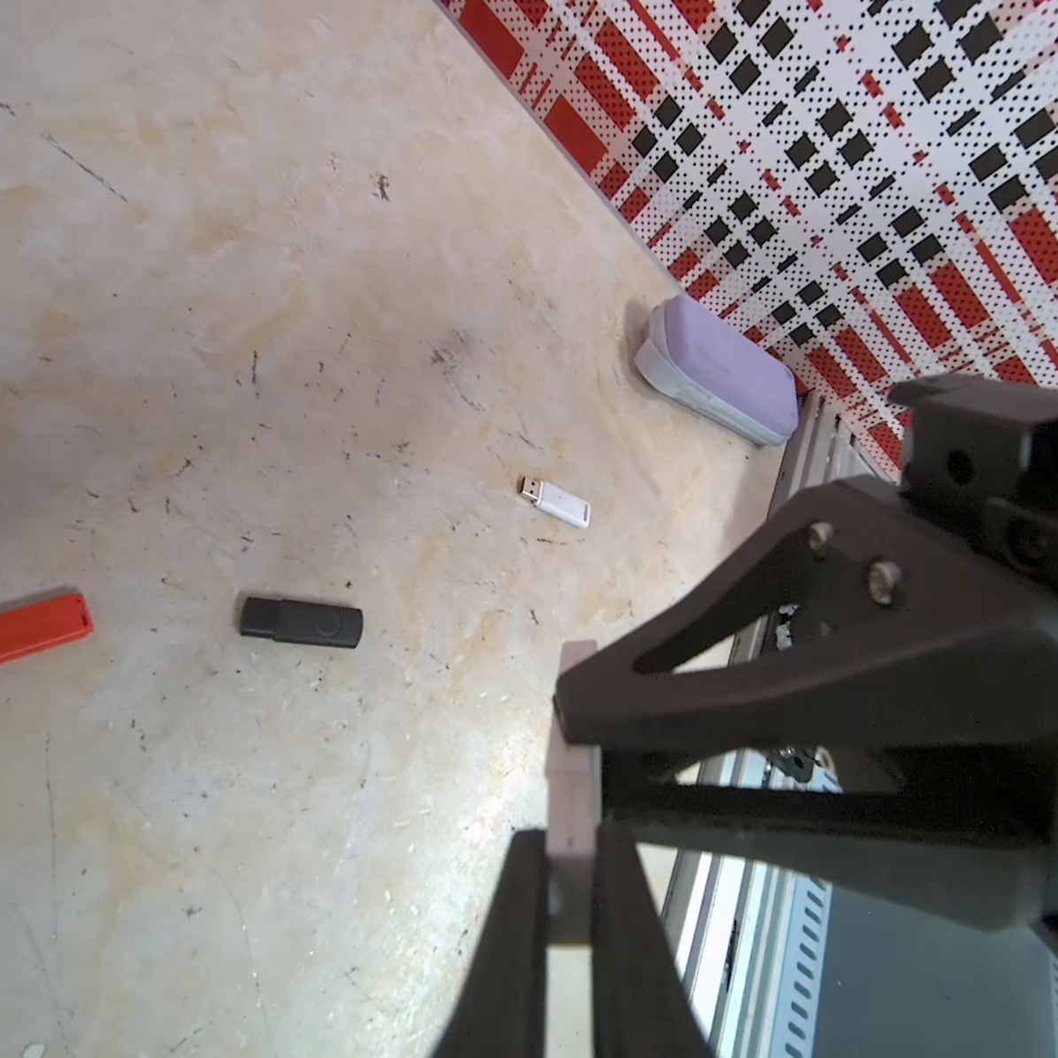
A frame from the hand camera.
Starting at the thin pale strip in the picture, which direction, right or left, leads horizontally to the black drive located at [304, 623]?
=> Left
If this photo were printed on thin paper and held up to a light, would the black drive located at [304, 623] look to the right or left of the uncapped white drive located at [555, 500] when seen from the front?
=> Left
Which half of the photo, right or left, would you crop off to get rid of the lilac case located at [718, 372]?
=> Right
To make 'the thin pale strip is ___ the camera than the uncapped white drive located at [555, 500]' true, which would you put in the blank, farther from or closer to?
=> Closer to
